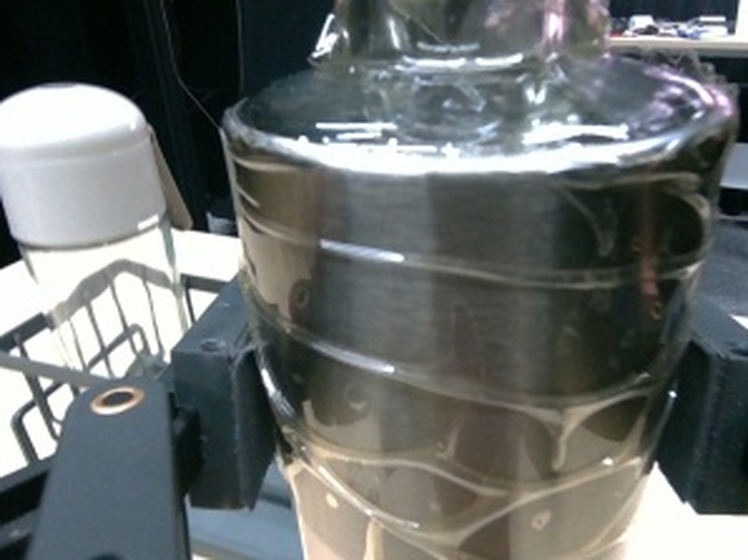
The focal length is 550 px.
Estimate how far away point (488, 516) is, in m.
0.066
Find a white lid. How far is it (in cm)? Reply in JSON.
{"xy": [66, 131], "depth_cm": 20.0}
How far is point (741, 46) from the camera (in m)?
1.282
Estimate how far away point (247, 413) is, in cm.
7.7
